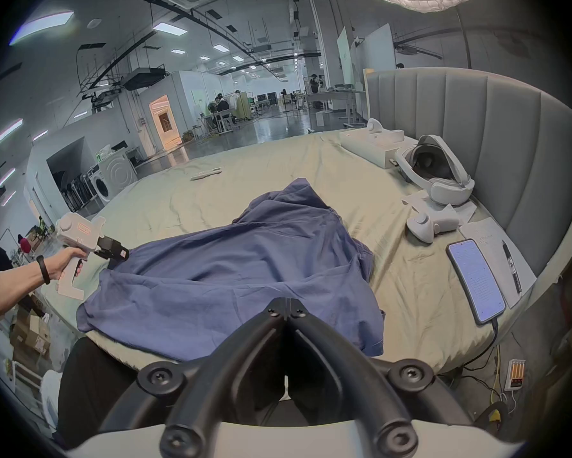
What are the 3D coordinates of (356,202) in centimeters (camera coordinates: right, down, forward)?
(16.4, -6.0, 39.9)

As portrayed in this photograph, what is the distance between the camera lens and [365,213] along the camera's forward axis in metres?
0.367

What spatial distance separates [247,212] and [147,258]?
0.923ft

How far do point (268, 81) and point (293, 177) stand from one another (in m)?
6.807

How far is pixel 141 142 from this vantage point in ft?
16.880

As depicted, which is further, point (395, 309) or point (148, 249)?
point (148, 249)

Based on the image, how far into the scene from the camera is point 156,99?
468.5cm

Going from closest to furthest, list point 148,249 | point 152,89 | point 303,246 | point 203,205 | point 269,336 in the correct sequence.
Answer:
point 269,336
point 303,246
point 148,249
point 203,205
point 152,89

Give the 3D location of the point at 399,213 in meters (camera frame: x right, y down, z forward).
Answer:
(0.244, -0.031, 0.343)

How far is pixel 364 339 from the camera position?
162mm

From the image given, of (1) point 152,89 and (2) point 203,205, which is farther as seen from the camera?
(1) point 152,89

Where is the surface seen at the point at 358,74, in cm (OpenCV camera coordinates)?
(145.7, -304.1, 255.4)

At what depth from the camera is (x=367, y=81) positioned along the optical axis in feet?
2.424

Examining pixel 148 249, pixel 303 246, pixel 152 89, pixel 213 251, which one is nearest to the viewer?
pixel 303 246

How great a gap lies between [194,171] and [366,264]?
0.909m

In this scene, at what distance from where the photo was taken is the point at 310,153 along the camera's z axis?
0.698 metres

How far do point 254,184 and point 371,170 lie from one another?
1.224ft

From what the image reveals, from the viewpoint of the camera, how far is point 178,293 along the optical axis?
269 mm

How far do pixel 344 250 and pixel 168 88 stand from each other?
8187mm

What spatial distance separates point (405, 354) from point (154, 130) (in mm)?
8571

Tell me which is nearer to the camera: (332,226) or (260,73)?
(332,226)

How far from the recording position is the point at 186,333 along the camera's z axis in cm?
20.9

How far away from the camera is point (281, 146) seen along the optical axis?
85.9 centimetres
